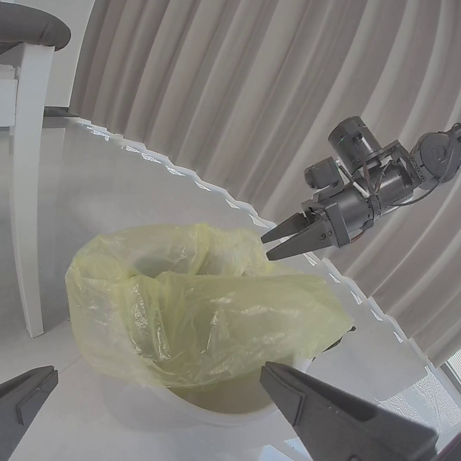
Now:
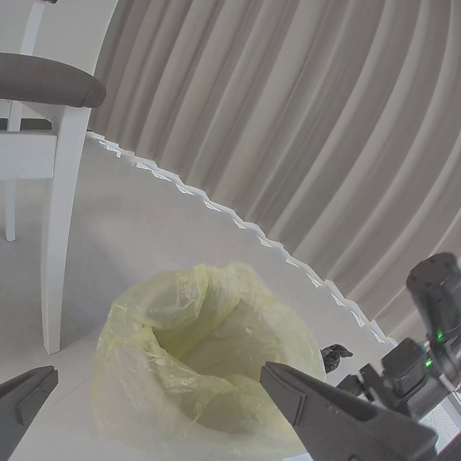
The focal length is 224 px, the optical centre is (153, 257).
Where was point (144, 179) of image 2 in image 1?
[133, 161]
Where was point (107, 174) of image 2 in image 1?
[95, 157]
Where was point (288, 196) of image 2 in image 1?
[281, 173]
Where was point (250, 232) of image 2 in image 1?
[243, 212]
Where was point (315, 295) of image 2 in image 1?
[312, 273]
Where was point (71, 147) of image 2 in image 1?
[33, 92]
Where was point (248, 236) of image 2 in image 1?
[240, 215]
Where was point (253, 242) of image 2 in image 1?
[246, 221]
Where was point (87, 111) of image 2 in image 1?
[48, 52]
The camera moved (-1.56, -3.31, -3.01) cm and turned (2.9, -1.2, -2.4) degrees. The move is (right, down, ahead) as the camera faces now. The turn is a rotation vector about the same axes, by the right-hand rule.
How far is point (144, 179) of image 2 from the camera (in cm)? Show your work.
Match in image 1: (133, 161)
Lens distortion: too large to triangulate
Depth ≈ 136.2 cm
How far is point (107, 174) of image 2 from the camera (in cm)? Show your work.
Match in image 1: (95, 157)
Lens distortion: too large to triangulate
Depth ≈ 123.7 cm
